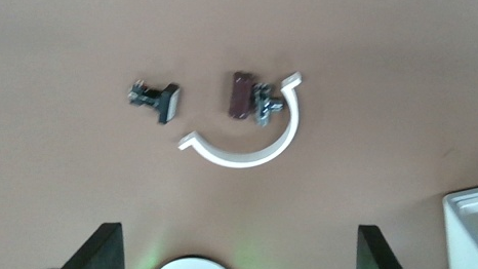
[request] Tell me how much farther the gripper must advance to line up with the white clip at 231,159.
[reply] approximately 16.5 inches
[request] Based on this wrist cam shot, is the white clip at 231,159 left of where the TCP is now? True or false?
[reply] true
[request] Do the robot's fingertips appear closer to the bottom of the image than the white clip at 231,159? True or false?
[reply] true
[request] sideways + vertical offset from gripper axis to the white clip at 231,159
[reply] left: 1.6 inches, down: 2.7 inches
